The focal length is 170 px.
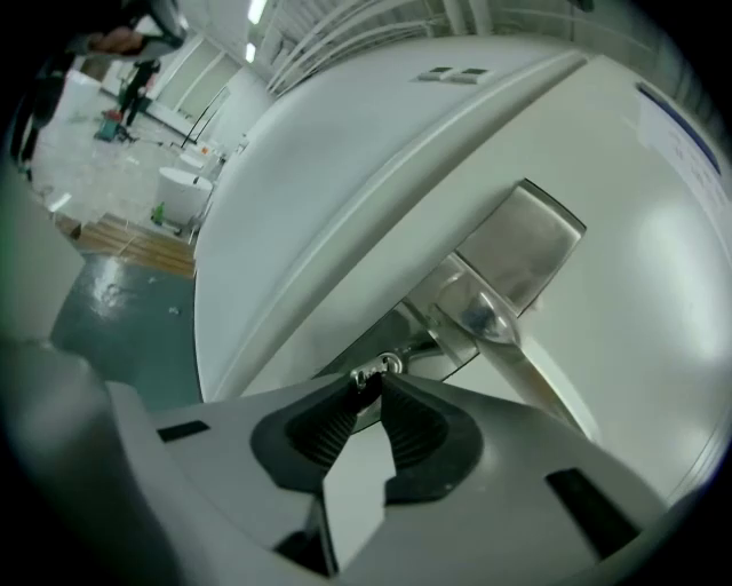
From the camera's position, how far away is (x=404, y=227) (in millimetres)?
160

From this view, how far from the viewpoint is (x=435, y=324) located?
0.123 meters

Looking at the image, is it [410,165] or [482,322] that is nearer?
[482,322]

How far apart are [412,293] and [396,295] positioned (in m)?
0.017

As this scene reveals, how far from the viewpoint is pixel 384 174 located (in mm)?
235

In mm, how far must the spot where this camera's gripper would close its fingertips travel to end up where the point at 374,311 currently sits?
61

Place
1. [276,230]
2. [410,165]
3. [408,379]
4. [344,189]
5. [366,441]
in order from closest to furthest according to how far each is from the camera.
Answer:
[408,379]
[366,441]
[410,165]
[344,189]
[276,230]

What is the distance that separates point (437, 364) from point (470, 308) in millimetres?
48

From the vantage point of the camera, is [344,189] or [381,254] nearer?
[381,254]

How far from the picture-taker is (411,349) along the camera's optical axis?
0.132m

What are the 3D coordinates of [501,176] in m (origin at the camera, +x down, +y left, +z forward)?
(-0.107, -0.128, 0.123)

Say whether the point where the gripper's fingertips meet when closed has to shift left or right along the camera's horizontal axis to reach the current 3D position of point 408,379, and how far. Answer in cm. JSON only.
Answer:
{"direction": "right", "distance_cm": 3.1}

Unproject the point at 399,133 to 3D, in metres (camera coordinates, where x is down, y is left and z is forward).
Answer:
(-0.311, -0.065, 0.274)

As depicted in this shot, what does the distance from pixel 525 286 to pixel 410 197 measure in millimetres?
171

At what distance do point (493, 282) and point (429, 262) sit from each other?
54 millimetres

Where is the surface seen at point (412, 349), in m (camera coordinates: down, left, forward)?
(0.048, -0.036, 0.130)

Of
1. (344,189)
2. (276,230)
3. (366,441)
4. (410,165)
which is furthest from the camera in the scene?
(276,230)

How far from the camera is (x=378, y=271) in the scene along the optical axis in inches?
6.43

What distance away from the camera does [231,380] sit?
32.3 centimetres

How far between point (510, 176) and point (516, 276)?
10.3 cm

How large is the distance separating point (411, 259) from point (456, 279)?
0.149 ft

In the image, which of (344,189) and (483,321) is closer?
(483,321)

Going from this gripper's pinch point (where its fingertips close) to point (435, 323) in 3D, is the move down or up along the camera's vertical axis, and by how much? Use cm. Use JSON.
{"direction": "up", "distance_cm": 2.7}

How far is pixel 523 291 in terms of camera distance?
0.099m

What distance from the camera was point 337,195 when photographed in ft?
1.004

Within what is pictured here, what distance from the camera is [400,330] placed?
0.136 meters

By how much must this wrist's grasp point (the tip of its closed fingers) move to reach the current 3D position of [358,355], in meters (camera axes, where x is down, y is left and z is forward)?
(0.008, 0.001, 0.045)
